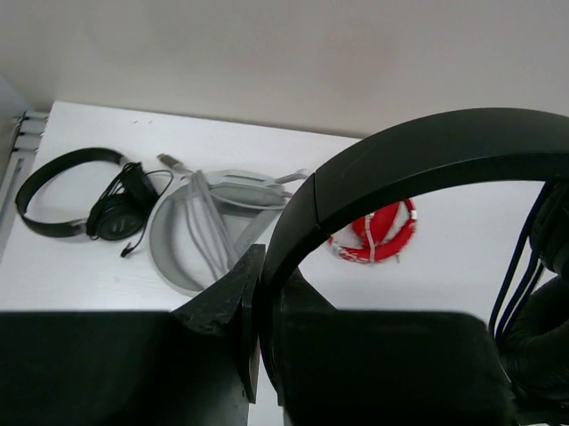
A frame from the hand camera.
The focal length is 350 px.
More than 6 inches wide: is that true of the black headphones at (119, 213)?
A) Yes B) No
A) Yes
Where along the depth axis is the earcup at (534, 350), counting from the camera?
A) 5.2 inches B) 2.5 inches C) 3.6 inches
A) 5.2 inches
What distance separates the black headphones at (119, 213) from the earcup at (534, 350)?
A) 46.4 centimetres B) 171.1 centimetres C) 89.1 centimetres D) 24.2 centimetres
A) 46.4 centimetres
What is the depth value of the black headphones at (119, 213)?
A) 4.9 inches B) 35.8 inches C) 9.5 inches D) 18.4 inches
D) 18.4 inches
